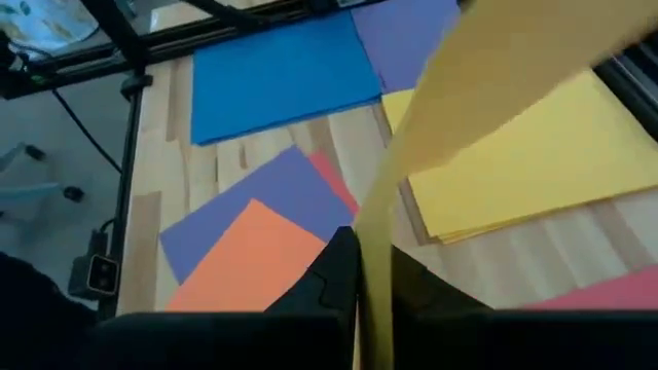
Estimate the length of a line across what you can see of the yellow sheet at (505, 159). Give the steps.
Real size ≈ 31.4 cm
Opposite edges: (411, 186), (637, 123)
Size in pixels = √((637 − 411)² + (186 − 123)²) = 235 px
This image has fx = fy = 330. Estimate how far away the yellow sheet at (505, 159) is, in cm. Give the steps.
Depth = focal length × real size / size in pixels = 330 × 31.4 / 235 = 44.1 cm
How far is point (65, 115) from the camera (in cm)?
166.2
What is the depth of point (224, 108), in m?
0.557
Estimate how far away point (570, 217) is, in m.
0.397
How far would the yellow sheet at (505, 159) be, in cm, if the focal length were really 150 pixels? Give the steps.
Depth = focal length × real size / size in pixels = 150 × 31.4 / 235 = 20.0 cm
